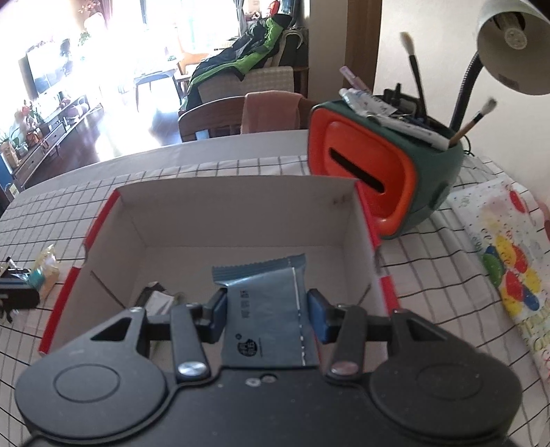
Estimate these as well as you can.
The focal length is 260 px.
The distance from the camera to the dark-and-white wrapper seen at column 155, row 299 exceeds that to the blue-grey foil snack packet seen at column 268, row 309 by 13.3 cm.
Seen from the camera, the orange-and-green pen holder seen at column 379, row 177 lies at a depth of 28.0 cm.
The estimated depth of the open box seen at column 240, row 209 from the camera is 28.5 cm.
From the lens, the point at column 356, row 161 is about 30.1 cm away.
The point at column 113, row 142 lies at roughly 233.2 cm from the camera.
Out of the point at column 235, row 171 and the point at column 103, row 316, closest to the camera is the point at column 103, row 316.
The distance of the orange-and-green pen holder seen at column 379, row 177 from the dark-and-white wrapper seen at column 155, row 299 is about 28.8 cm.
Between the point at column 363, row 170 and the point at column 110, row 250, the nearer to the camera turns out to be the point at column 110, row 250.
